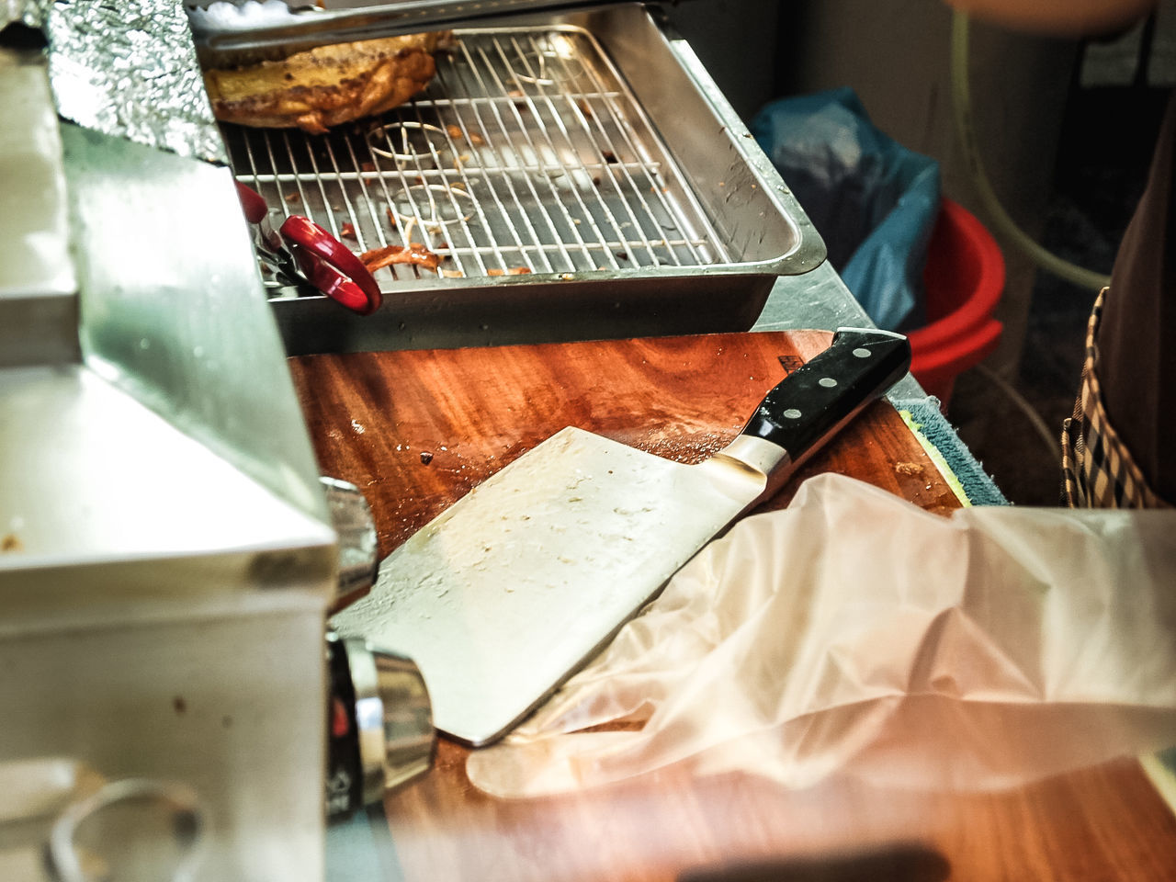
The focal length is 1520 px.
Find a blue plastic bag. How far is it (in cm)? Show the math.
Pixel: (857, 197)
Edge pixels: (801, 97), (923, 322)
Size in pixels = sqrt((923 - 801)^2 + (322 - 97)^2) = 256 px
Physical size ≈ 20.7 cm
Depth = focal length * physical size / size in pixels = 1520 * 20.7 / 256 = 122.9 cm
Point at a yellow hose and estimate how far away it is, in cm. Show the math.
Pixel: (982, 179)
Edge pixels: (952, 19), (1083, 287)
Size in pixels = sqrt((1083 - 952)^2 + (287 - 19)^2) = 298 px
Physical size ≈ 25.4 cm
Depth = focal length * physical size / size in pixels = 1520 * 25.4 / 298 = 129.6 cm
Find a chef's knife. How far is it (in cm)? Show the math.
Pixel: (586, 545)
Edge pixels: (398, 653), (906, 343)
Size in pixels = sqrt((906 - 398)^2 + (653 - 343)^2) = 595 px
Physical size ≈ 28.8 cm
Depth = focal length * physical size / size in pixels = 1520 * 28.8 / 595 = 73.6 cm
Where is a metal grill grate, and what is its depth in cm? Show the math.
Pixel: (494, 168)
Edge pixels: (230, 154), (684, 179)
Size in pixels = sqrt((684 - 230)^2 + (179 - 154)^2) = 455 px
Physical size ≈ 29.7 cm
Depth = focal length * physical size / size in pixels = 1520 * 29.7 / 455 = 99.2 cm
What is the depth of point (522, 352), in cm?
86.0
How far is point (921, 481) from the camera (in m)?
0.798
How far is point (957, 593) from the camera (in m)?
0.694
